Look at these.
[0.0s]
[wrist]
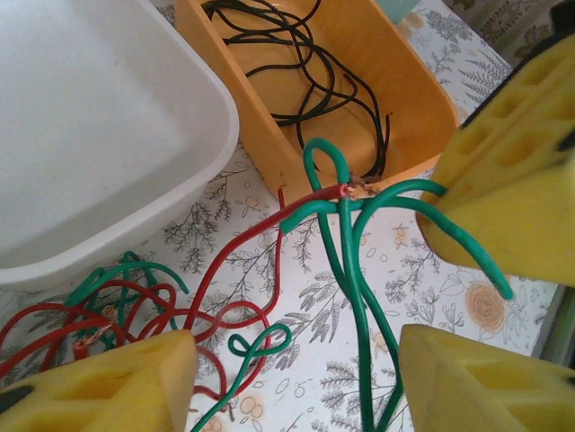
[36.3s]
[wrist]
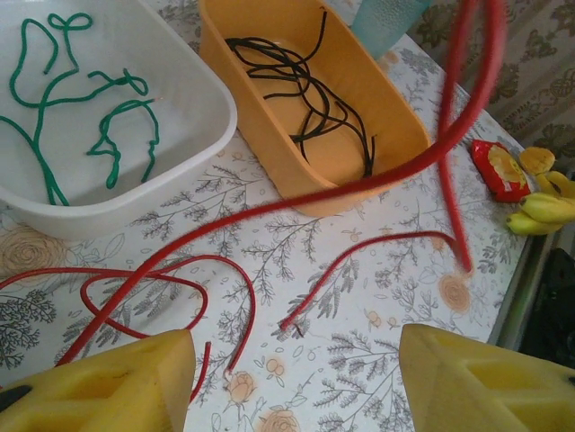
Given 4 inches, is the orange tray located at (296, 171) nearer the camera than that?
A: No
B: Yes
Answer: A
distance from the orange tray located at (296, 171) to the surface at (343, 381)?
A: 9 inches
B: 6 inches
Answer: B
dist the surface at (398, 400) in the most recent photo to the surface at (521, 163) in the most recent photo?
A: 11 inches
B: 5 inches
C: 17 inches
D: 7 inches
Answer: C
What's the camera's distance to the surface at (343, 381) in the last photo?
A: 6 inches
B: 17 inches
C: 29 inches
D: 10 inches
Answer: D
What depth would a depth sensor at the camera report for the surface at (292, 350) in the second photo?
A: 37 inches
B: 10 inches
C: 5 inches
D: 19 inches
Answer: B
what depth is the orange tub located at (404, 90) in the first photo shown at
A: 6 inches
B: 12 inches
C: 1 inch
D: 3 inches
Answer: B
